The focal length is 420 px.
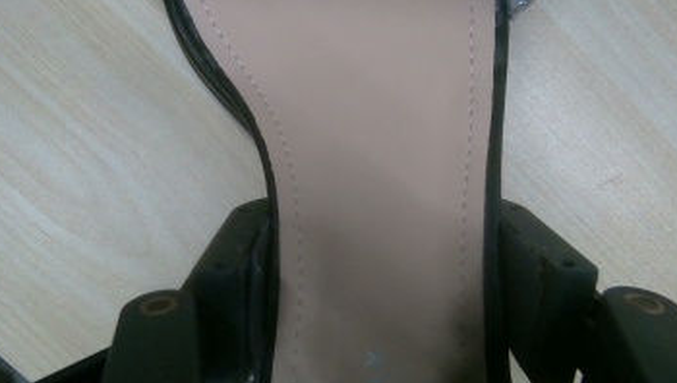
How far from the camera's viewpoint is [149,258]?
131mm

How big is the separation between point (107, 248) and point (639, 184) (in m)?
0.160

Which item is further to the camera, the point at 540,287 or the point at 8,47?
the point at 8,47

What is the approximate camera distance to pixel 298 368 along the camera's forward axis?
3.03 inches

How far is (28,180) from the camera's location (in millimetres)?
129

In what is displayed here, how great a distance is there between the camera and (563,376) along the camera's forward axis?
0.072m

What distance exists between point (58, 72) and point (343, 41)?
94 millimetres

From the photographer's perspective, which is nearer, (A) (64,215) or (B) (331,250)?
(B) (331,250)

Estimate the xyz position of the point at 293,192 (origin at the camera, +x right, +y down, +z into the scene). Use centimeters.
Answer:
(-0.9, 0.0, 7.9)

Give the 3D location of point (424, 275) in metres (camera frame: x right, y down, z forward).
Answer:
(0.016, 0.015, 0.077)

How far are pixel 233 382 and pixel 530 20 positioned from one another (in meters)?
0.115

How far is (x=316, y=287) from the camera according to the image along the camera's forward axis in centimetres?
7.8

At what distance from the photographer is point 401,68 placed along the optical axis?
0.263 ft

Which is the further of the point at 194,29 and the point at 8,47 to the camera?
the point at 8,47

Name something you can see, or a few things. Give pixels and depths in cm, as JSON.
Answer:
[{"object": "sandal", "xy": [382, 159], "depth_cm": 7.9}]

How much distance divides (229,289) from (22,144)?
4.05 inches

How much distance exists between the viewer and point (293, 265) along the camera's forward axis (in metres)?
0.079

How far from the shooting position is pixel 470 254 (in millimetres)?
77
